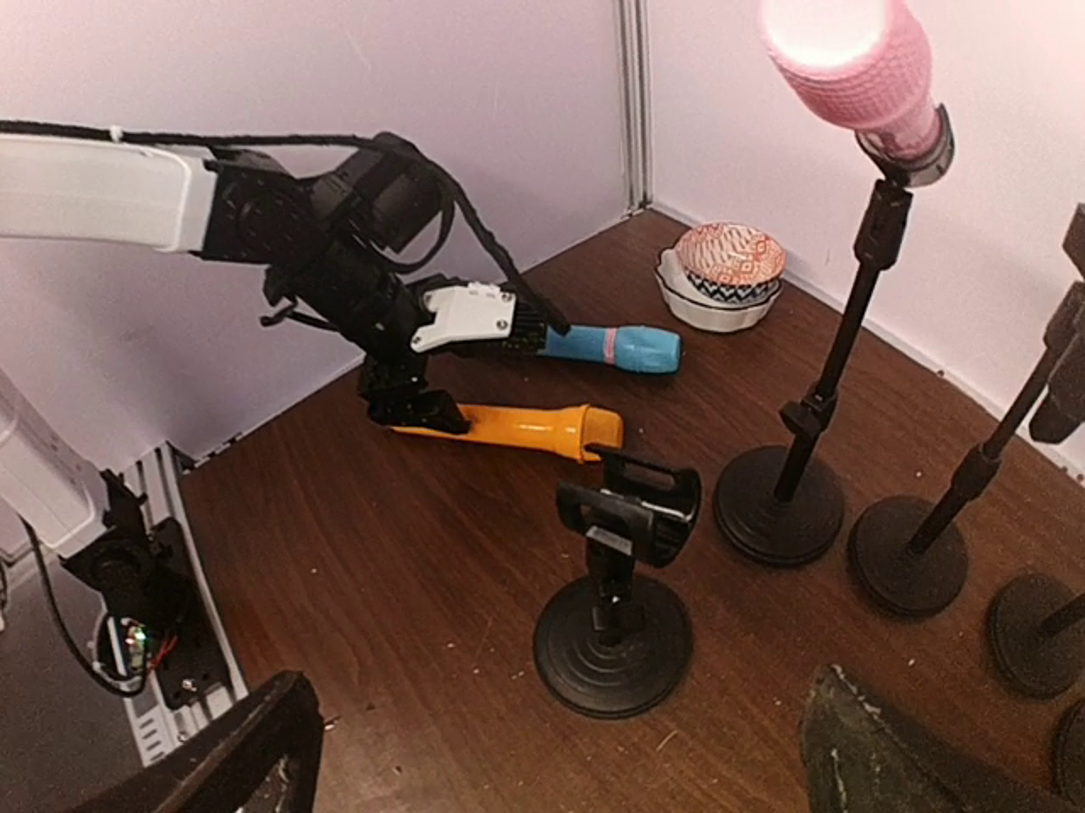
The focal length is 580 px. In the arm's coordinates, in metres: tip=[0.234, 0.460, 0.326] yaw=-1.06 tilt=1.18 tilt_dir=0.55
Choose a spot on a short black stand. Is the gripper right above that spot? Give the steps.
Short black stand: at (612, 634)
Spot straight below the gripper: (605, 806)
Gap right in the picture ~ 0.011 m
Gap up in the picture ~ 0.111 m
Picture right, in the arm's axes = (cos(yaw), sin(yaw)) = (cos(-1.06), sin(-1.06)) = (0.489, -0.872)
Picture up, in the arm's axes = (-sin(yaw), cos(yaw)) = (0.872, 0.489)
Move = gap right * picture right + gap up * picture up = 0.011 * (0.489, -0.872) + 0.111 * (0.872, 0.489) = (0.102, 0.045) m
Goal = tip + move = (0.234, 0.460) + (0.102, 0.045) = (0.336, 0.505) m
Length of the move = sqrt(0.102**2 + 0.045**2) = 0.111 m
Lined up (within 0.02 m)? 0.111 >= 0.02, so no
